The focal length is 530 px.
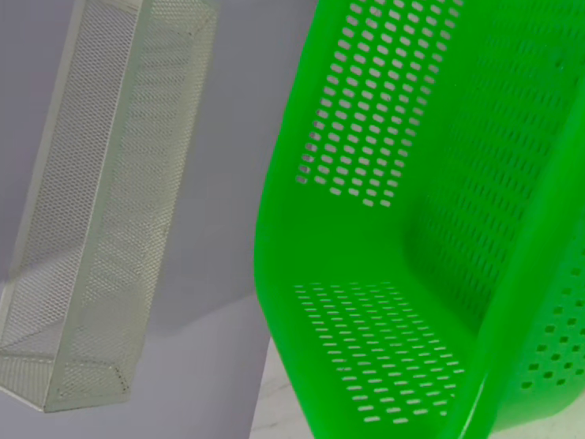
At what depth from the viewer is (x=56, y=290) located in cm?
56.2

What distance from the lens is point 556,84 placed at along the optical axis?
26.5cm

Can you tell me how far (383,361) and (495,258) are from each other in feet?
0.273

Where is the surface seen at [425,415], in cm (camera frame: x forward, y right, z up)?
(22.7, 5.9, -8.2)

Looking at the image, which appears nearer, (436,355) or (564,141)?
(564,141)

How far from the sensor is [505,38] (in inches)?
12.48

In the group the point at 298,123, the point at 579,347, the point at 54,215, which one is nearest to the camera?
the point at 579,347

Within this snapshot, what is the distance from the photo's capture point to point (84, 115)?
0.562 meters

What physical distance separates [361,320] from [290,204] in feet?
0.341

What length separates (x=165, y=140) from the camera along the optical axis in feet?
1.572

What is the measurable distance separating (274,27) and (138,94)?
24.3cm

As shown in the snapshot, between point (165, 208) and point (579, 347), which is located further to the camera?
point (165, 208)

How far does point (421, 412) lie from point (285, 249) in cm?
16.1

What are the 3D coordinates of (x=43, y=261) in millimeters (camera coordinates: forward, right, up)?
(561, -209, -38)

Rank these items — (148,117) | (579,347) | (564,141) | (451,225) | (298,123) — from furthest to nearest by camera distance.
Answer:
(148,117)
(298,123)
(451,225)
(579,347)
(564,141)

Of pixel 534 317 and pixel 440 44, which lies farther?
pixel 440 44

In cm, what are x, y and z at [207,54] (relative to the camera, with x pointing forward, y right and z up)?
(49.6, -6.2, 12.8)

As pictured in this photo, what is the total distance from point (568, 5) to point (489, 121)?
76mm

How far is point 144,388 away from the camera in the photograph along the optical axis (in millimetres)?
617

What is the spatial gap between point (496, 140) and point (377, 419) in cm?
17.1

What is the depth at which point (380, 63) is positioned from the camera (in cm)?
35.8

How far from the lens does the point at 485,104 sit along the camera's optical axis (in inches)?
12.66

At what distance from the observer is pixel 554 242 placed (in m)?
0.136
